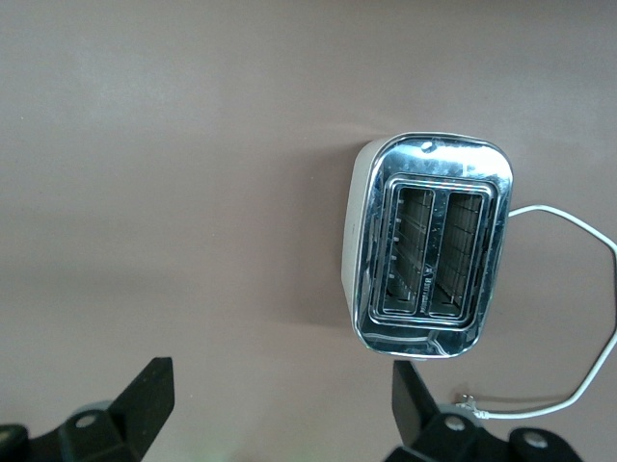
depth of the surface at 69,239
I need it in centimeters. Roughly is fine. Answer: roughly 57 centimetres
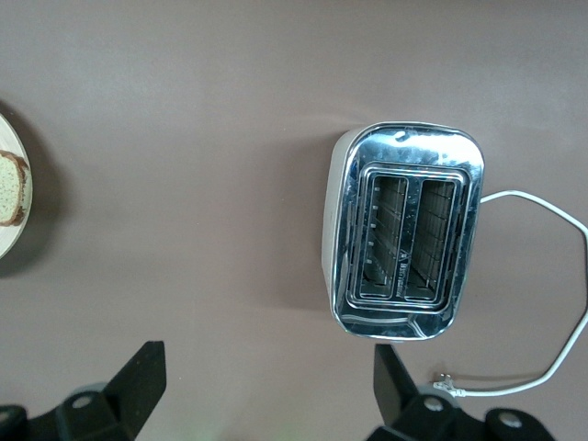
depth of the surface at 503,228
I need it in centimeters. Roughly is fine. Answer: roughly 57 centimetres
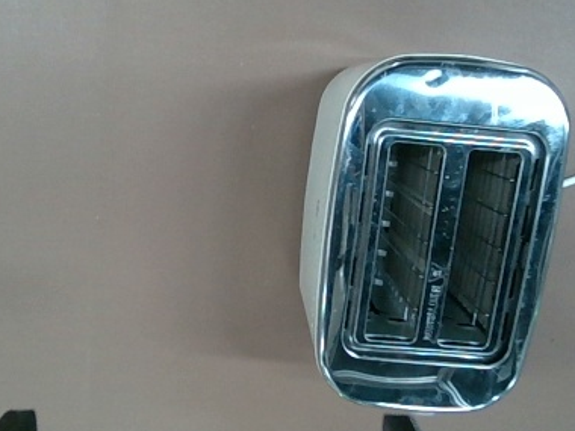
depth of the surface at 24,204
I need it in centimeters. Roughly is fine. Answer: roughly 55 centimetres
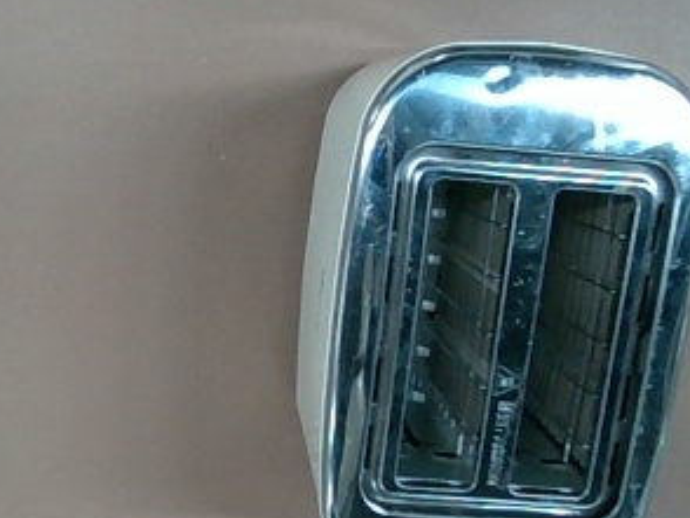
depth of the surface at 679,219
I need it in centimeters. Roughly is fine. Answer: roughly 40 centimetres
